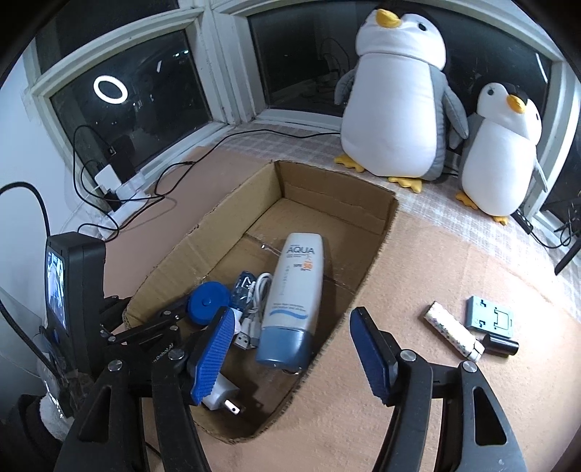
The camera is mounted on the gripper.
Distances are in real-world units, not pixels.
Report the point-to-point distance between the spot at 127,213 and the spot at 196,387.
about 42.4 cm

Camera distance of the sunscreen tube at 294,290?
about 19.0 cm

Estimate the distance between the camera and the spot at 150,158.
about 43.9 cm

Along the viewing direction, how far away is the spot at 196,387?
about 6.1 cm

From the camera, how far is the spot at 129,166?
about 34.0 cm

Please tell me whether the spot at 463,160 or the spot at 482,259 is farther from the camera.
the spot at 463,160

